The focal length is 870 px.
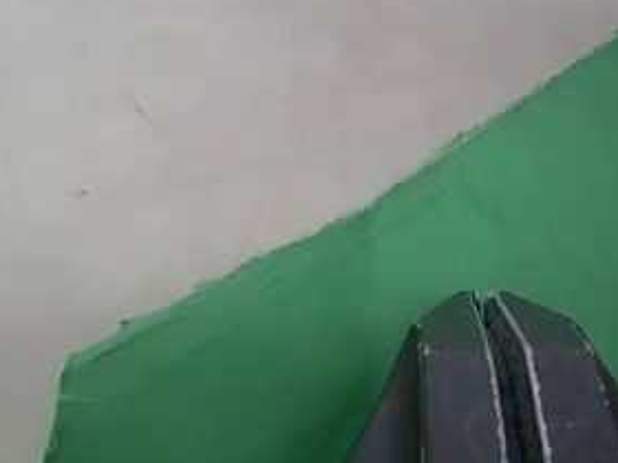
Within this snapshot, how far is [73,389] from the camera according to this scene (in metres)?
0.103

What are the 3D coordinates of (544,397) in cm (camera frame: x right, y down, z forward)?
(1.9, 1.3, 6.7)

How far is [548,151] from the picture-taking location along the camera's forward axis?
117 millimetres

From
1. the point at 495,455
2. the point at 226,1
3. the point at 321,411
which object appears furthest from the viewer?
the point at 226,1

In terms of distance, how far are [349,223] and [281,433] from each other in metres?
0.032

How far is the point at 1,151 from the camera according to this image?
0.125 metres

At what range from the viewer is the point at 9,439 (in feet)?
0.329

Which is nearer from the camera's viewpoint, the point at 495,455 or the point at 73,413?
the point at 495,455

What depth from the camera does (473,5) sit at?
0.443ft

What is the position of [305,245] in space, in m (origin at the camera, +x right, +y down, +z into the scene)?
(0.000, 0.002, 0.114)

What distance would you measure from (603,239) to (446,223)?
0.067 ft

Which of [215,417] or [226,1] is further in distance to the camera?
[226,1]

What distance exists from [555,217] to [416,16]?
42 millimetres

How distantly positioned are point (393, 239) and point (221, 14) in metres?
0.049

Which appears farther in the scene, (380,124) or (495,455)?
(380,124)

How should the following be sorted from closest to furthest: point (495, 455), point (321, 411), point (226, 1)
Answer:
point (495, 455) < point (321, 411) < point (226, 1)

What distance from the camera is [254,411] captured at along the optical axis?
0.323 feet

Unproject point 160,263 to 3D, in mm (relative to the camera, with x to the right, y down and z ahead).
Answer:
(-18, 4, 112)

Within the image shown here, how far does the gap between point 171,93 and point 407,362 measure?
6.8 centimetres

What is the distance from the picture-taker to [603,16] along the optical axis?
0.132m

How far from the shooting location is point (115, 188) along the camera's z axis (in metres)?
0.119

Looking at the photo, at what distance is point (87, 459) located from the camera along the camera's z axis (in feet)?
0.319
